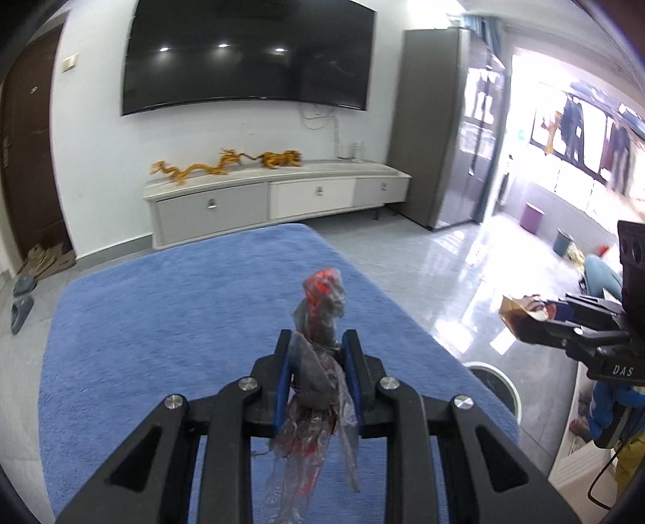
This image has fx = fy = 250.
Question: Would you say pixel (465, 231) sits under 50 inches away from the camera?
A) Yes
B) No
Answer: B)

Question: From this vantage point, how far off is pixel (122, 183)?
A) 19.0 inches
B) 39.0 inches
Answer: B)

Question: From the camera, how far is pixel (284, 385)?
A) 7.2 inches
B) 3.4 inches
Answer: B)

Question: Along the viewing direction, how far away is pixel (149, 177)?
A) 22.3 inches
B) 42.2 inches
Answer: B)

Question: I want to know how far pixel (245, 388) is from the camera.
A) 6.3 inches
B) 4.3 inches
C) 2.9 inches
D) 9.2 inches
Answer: C)

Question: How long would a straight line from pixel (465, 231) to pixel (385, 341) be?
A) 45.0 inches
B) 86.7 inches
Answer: B)

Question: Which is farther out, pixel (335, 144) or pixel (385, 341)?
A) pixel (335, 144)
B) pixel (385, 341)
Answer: A)

